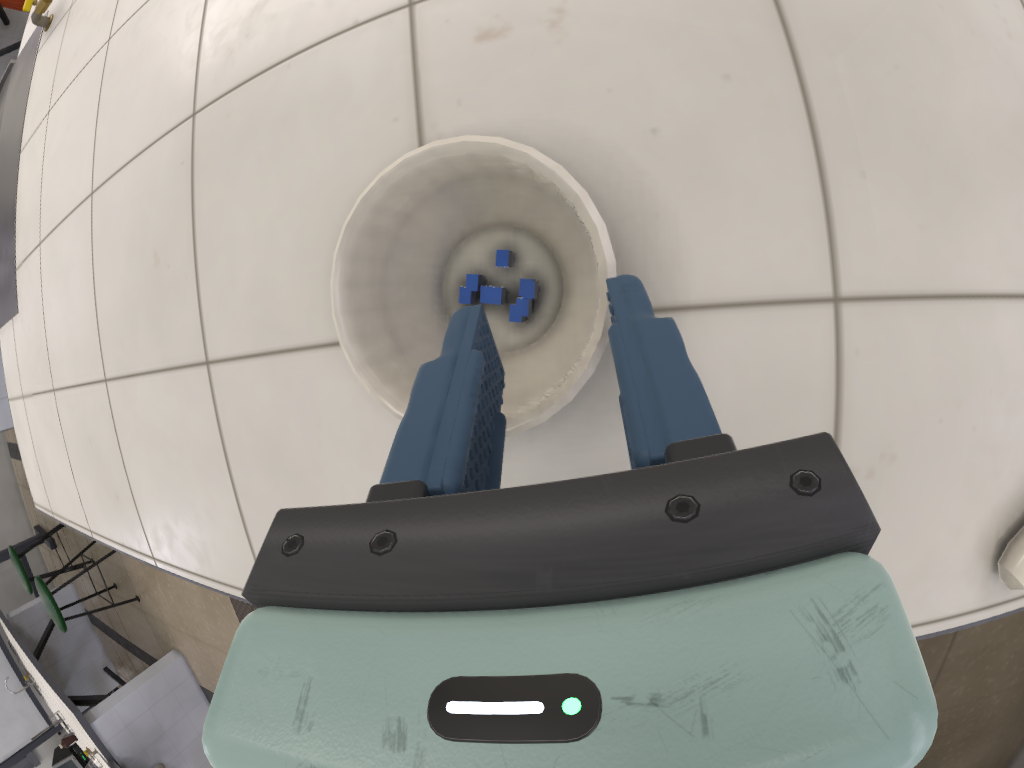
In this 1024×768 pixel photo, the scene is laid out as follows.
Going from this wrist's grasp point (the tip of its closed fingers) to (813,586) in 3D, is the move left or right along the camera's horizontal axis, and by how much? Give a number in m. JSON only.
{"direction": "right", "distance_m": 0.021}

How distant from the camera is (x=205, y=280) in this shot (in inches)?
11.56

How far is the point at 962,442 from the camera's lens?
0.573 ft

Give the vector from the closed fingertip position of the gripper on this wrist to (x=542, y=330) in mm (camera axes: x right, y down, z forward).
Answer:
(1, -7, 74)

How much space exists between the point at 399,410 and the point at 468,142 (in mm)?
110

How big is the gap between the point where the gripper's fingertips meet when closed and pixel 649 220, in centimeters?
9.5

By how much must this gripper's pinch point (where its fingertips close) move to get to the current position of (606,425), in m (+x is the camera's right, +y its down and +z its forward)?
(0.034, 0.038, 0.079)

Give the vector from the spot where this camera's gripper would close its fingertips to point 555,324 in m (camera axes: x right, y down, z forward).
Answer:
(0.007, -0.010, 0.069)

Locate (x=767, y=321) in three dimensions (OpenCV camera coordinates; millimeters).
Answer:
(119, -29, 200)

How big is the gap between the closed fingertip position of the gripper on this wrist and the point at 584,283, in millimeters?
56

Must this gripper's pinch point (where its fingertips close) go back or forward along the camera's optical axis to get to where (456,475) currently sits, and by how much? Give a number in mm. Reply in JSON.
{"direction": "back", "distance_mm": 60}

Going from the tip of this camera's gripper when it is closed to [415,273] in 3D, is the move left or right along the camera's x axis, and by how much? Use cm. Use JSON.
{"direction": "left", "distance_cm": 6.0}

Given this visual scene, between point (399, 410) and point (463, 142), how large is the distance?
10.9cm

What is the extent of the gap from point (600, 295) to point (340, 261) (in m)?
0.108

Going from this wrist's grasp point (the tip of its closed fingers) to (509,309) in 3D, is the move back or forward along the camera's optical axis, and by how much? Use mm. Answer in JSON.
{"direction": "forward", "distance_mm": 76}

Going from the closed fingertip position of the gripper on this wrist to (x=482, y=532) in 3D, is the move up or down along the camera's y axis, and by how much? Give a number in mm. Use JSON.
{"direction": "down", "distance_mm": 39}

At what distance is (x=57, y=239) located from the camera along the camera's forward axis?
37.3 centimetres

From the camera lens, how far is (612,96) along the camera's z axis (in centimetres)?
19.9

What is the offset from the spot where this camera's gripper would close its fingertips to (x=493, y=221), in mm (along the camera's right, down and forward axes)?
(-22, -60, 67)

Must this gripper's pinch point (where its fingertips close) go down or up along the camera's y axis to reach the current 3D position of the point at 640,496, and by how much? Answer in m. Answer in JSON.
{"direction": "down", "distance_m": 0.033}
